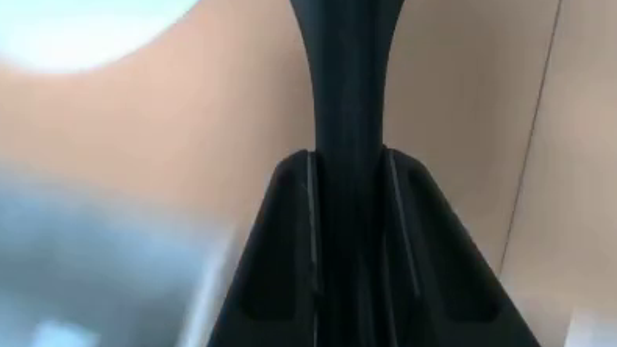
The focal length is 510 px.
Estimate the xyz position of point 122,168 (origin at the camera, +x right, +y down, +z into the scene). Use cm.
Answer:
(-9.2, -0.3, 25.4)

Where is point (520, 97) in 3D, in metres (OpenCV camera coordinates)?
(0.094, -0.034, 0.226)

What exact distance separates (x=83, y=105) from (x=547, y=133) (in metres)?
0.22

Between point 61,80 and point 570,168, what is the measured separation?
25.1 centimetres

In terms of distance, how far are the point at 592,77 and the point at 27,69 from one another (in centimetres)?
28.0

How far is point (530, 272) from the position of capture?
21.9 centimetres

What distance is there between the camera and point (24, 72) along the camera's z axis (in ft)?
0.90

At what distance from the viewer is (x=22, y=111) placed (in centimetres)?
27.0

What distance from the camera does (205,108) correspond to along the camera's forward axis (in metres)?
0.25

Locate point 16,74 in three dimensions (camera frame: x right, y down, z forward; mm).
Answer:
(-157, -53, 274)

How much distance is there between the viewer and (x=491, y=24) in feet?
0.77

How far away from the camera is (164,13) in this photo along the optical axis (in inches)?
9.44

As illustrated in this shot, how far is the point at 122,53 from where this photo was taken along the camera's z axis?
0.845 feet

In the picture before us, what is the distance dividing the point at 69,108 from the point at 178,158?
0.07m

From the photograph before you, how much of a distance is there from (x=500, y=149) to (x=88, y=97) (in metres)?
0.20

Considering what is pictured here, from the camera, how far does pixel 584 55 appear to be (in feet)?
0.74

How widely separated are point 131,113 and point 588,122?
21.3cm

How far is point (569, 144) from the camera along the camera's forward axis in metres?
0.22
